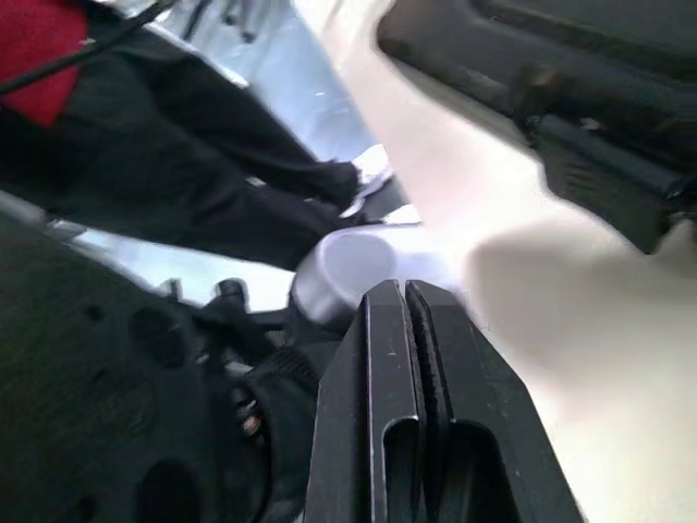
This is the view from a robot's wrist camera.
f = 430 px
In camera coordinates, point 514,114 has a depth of 8.9 cm.
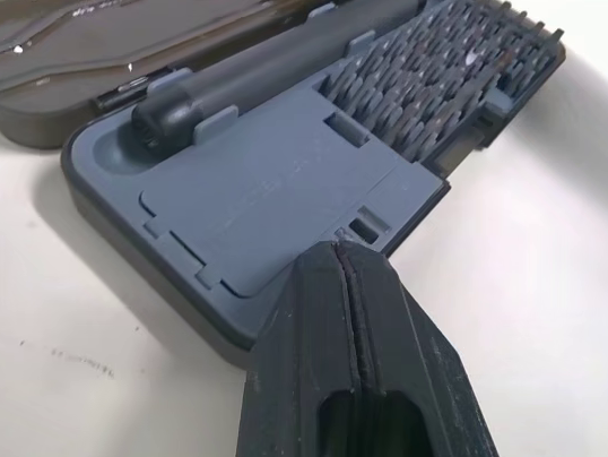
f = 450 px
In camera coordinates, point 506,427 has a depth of 10.4 cm.
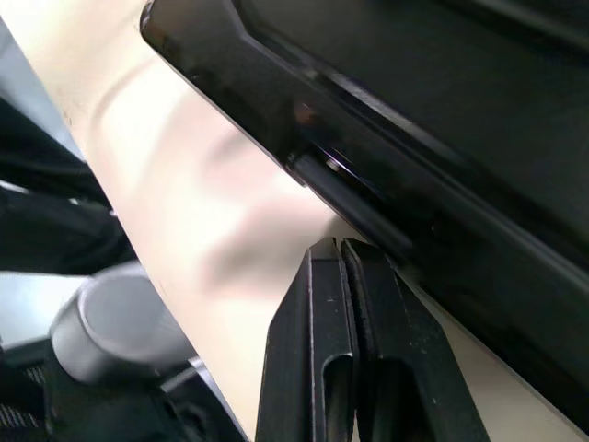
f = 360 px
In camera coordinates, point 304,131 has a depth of 8.6 cm.
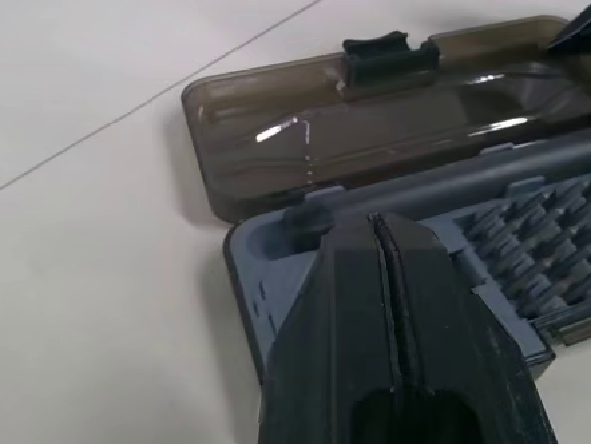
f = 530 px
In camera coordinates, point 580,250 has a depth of 16.3 cm.
